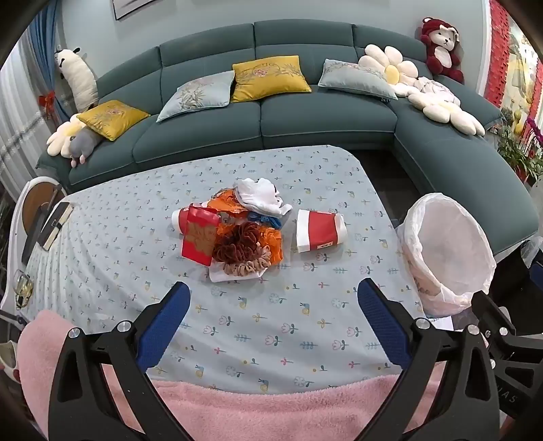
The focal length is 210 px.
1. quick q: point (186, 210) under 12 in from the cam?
nope
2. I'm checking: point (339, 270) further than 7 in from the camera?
yep
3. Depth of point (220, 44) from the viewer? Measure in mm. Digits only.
1043
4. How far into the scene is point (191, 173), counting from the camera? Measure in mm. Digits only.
555
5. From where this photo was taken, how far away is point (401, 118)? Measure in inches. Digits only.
32.9
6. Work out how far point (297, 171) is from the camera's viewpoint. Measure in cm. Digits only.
50.9
